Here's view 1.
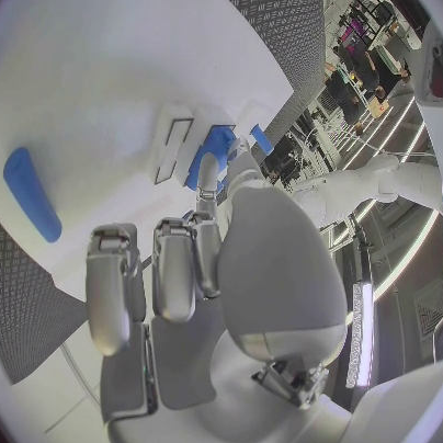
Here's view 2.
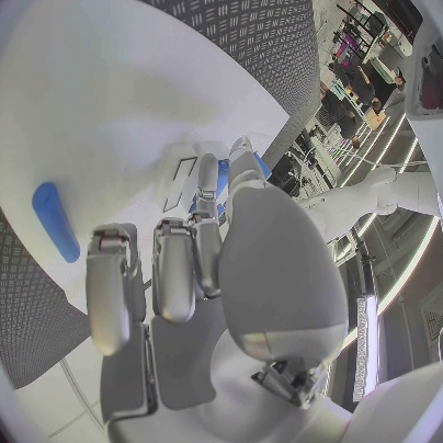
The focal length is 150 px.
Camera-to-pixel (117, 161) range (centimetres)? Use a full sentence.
Along the camera's viewing axis, pixel (117, 161) is 7.4 centimetres out.
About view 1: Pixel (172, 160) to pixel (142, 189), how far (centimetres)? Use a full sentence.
Pixel (142, 189) lies at a distance from pixel (172, 160) of about 4.3 centimetres.
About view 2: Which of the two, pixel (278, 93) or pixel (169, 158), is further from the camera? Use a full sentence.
Of the pair pixel (278, 93) and pixel (169, 158), the one farther out is pixel (278, 93).
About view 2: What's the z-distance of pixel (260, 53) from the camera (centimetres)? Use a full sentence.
Pixel (260, 53) appears at a camera distance of 9.0 centimetres.
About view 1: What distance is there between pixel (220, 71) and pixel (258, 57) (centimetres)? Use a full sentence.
distance from pixel (220, 71) to pixel (258, 57) is roughly 4.8 centimetres
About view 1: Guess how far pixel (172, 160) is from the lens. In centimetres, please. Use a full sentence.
The camera is separated from pixel (172, 160) by 11.5 centimetres.
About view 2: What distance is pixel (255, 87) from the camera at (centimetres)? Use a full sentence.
Pixel (255, 87) is at a depth of 12.0 centimetres.
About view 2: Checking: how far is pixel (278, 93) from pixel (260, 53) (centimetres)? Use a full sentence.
Pixel (278, 93) and pixel (260, 53) sit about 9.0 centimetres from each other.
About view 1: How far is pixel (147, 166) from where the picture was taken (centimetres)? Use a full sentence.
The picture puts pixel (147, 166) at a depth of 11.3 centimetres.
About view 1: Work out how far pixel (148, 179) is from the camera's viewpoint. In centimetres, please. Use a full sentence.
The camera sees pixel (148, 179) at a depth of 12.8 centimetres.
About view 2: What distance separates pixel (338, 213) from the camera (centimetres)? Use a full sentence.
The estimated depth of pixel (338, 213) from the camera is 33.1 centimetres.
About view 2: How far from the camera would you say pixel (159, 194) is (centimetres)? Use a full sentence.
Along the camera's viewing axis, pixel (159, 194) is 12.7 centimetres out.
